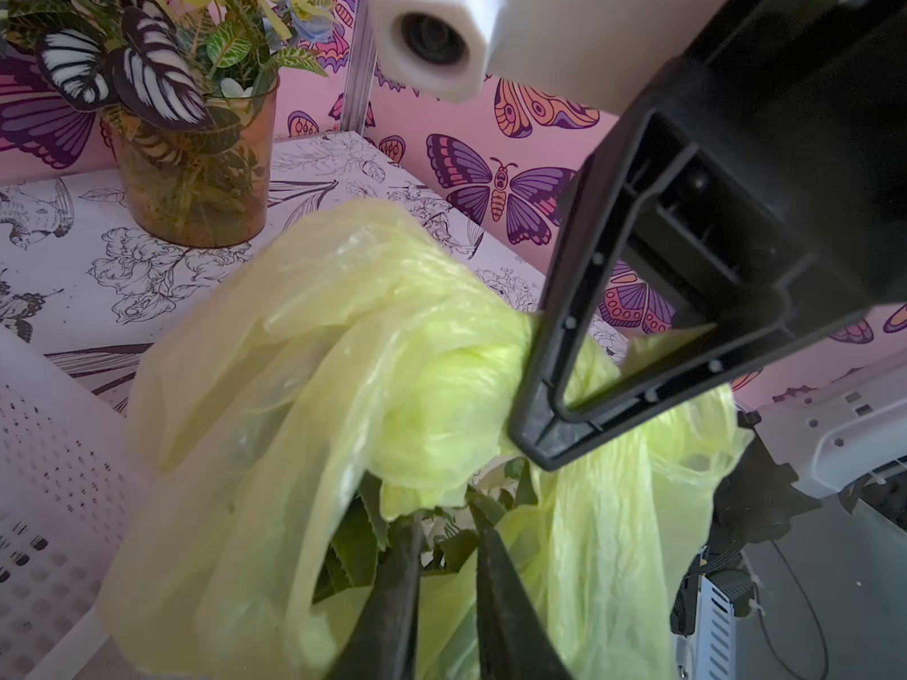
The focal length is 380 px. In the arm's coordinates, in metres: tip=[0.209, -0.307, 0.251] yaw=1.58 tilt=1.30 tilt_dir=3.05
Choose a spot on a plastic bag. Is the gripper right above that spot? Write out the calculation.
Plastic bag: at (346, 362)
Where the gripper would land: below the picture
Gap right in the picture ≈ -0.036 m
Gap up in the picture ≈ 0.022 m
Picture right, in the arm's axes = (cos(yaw), sin(yaw)) = (cos(1.58), sin(1.58)) = (-0.009, 1.000)
Picture up, in the arm's axes = (-sin(yaw), cos(yaw)) = (-1.000, -0.009)
Move = gap right × picture right + gap up × picture up = -0.036 × (-0.009, 1.000) + 0.022 × (-1.000, -0.009) = (-0.022, -0.036) m
Target = tip + move = (0.209, -0.307) + (-0.022, -0.036) = (0.187, -0.343) m
Length of the move = √((-0.022)² + (-0.036)²) = 0.042 m
Lined up (within 0.02 m)? 0.042 ≥ 0.02, so no
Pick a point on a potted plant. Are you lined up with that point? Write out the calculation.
Potted plant: at (176, 76)
Where the gripper would land: below the picture
Gap right in the picture ≈ -0.179 m
Gap up in the picture ≈ 0.247 m
Picture right, in the arm's axes = (cos(yaw), sin(yaw)) = (cos(1.58), sin(1.58)) = (-0.009, 1.000)
Picture up, in the arm's axes = (-sin(yaw), cos(yaw)) = (-1.000, -0.009)
Move = gap right × picture right + gap up × picture up = -0.179 × (-0.009, 1.000) + 0.247 × (-1.000, -0.009) = (-0.245, -0.181) m
Target = tip + move = (0.209, -0.307) + (-0.245, -0.181) = (-0.036, -0.488) m
Length of the move = √((-0.245)² + (-0.181)²) = 0.305 m
Lined up (within 0.02 m)? 0.305 ≥ 0.02, so no
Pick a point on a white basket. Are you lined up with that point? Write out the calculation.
White basket: at (36, 487)
Where the gripper would land: below the picture
Gap right in the picture ≈ -0.206 m
Gap up in the picture ≈ 0.080 m
Picture right, in the arm's axes = (cos(yaw), sin(yaw)) = (cos(1.58), sin(1.58)) = (-0.009, 1.000)
Picture up, in the arm's axes = (-sin(yaw), cos(yaw)) = (-1.000, -0.009)
Move = gap right × picture right + gap up × picture up = -0.206 × (-0.009, 1.000) + 0.080 × (-1.000, -0.009) = (-0.078, -0.207) m
Target = tip + move = (0.209, -0.307) + (-0.078, -0.207) = (0.131, -0.514) m
Length of the move = √((-0.078)² + (-0.207)²) = 0.221 m
Lined up (within 0.02 m)? 0.221 ≥ 0.02, so no
